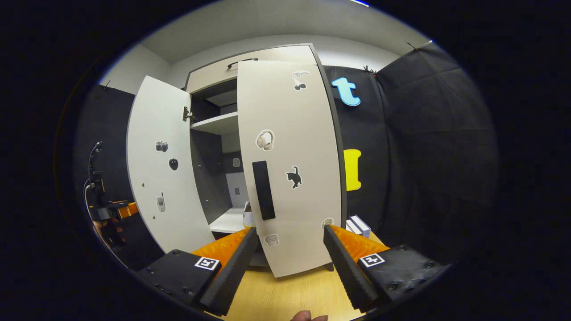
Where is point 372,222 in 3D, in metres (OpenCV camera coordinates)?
(0.742, 0.572, 0.970)

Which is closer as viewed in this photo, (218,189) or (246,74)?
(246,74)

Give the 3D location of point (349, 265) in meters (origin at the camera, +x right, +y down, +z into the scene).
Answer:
(0.040, 0.074, 0.063)

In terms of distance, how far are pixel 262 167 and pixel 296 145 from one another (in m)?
0.110

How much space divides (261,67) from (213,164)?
1.645ft

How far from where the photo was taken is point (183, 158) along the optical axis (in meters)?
0.385

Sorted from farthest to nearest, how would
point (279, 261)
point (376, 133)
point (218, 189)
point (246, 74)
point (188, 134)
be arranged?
point (376, 133) → point (218, 189) → point (188, 134) → point (279, 261) → point (246, 74)

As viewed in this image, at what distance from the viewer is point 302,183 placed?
37.4 cm

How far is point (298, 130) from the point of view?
0.366 m

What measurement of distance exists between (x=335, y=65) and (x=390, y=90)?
51.7 centimetres

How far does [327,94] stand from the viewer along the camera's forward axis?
1.250ft

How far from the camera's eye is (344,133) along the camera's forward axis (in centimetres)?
91.2

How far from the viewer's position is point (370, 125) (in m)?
0.903

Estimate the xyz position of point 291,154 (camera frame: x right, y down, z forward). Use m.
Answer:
(0.014, -0.028, 0.365)

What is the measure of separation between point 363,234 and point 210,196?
2.252 feet

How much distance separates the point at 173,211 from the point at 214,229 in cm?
20.5

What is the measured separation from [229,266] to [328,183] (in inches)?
14.29

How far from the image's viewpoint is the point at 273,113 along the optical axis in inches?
13.67

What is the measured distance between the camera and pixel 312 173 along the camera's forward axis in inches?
14.96

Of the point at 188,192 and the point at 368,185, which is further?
the point at 368,185

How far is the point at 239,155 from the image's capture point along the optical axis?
710 mm

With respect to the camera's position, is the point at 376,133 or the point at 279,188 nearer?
the point at 279,188

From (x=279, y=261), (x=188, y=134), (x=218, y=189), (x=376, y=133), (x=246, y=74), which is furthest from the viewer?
(x=376, y=133)
